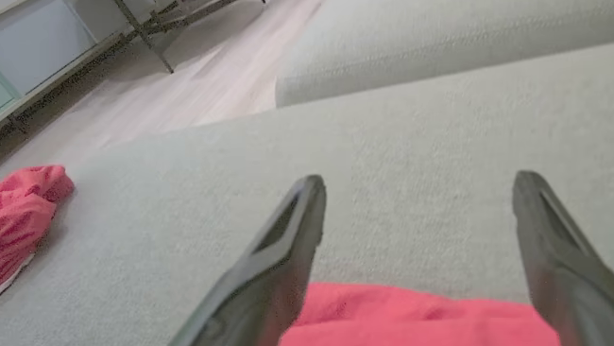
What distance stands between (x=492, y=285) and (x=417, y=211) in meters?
0.072

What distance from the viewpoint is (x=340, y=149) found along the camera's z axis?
0.369 meters

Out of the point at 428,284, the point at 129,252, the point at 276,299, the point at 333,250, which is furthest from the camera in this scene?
the point at 129,252

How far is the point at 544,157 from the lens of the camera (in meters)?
0.254

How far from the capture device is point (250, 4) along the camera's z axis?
106.33 inches

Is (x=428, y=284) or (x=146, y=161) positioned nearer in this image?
(x=428, y=284)

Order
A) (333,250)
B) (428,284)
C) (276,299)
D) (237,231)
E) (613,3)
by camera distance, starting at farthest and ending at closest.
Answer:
(613,3) > (237,231) > (333,250) > (428,284) > (276,299)

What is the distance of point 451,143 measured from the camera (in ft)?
1.012

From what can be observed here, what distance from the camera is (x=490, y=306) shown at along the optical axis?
18.5 cm

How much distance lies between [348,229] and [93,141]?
1845 millimetres

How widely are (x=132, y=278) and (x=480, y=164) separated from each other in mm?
256

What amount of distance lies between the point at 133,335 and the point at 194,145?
0.813 ft

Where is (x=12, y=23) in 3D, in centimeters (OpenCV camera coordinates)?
(-126.0, -65.7, 228.8)

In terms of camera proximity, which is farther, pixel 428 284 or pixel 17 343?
pixel 17 343

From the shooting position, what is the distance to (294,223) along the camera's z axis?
0.314 ft

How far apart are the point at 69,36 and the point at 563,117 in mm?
2661

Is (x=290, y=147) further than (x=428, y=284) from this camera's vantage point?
Yes

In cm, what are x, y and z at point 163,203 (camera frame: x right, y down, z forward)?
(-11.9, 2.6, 43.6)

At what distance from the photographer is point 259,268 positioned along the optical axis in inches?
3.39

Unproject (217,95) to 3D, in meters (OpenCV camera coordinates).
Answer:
(-0.308, -0.279, 1.757)

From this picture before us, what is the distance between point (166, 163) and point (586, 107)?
1.320 ft

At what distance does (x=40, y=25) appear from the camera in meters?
2.397

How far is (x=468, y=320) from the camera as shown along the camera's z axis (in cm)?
18.1
